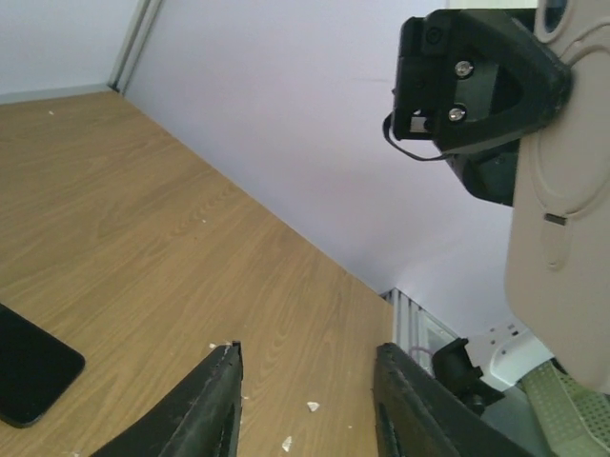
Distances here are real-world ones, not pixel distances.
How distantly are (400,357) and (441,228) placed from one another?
713mm

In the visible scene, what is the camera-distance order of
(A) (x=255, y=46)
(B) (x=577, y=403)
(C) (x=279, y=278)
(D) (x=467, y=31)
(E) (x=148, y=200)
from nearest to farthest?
(D) (x=467, y=31), (E) (x=148, y=200), (C) (x=279, y=278), (A) (x=255, y=46), (B) (x=577, y=403)

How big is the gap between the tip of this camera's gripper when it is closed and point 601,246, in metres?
0.084

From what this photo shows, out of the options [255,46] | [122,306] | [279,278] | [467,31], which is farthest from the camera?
[255,46]

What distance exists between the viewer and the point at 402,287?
2.704 ft

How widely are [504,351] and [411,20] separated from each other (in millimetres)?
414

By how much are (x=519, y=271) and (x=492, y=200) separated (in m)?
0.178

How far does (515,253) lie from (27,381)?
0.366 m

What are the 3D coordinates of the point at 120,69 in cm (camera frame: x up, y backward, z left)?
(32.4, -73.8, 36.5)

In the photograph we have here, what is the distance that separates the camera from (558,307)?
115 mm

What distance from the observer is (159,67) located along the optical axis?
0.733m

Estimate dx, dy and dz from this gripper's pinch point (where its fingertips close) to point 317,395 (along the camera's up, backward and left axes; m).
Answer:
(-0.179, -0.391, -0.018)

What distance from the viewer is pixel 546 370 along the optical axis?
0.818 m

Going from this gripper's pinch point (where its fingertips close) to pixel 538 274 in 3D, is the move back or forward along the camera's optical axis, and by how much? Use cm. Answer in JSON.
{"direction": "forward", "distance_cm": 3.2}

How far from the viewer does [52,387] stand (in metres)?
0.312

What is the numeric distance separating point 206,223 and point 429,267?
471 millimetres

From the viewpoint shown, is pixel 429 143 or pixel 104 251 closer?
pixel 104 251

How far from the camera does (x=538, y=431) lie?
29.75 inches

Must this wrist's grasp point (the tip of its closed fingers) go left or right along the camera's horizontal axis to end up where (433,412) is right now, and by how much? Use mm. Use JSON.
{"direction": "right", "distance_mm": 20}

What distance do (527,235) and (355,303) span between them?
576 mm

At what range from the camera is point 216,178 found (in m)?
0.712

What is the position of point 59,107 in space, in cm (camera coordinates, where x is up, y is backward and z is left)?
(19.7, -58.1, 38.3)

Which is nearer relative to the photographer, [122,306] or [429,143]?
[122,306]

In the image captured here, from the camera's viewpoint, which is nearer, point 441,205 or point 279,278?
point 279,278

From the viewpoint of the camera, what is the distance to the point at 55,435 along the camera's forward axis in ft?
0.972

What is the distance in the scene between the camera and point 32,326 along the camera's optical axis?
33.5 centimetres

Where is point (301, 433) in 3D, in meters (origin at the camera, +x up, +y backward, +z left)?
(-0.235, -0.433, 0.002)
